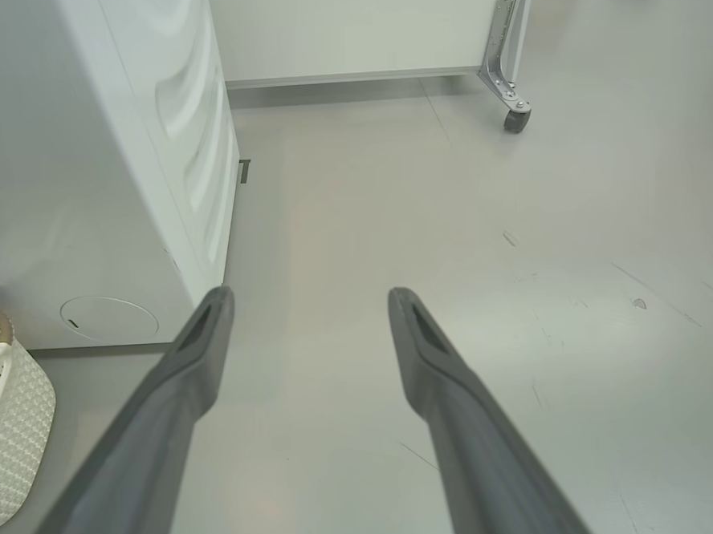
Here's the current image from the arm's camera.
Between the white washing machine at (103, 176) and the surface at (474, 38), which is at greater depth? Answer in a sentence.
Of the white washing machine at (103, 176) and the surface at (474, 38), the one farther from the camera is the surface at (474, 38).
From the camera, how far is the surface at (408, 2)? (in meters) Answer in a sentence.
The surface at (408, 2) is at a depth of 0.875 m.
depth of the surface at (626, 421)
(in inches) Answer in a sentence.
From where the picture was taken, the surface at (626, 421) is about 19.5 in away.
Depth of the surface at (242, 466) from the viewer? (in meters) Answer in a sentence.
Seen from the camera, the surface at (242, 466) lies at a depth of 0.423 m.
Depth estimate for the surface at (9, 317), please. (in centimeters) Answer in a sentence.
In this image, the depth of the surface at (9, 317) is roughly 40.0 cm.
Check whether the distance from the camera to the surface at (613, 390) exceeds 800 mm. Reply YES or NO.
NO
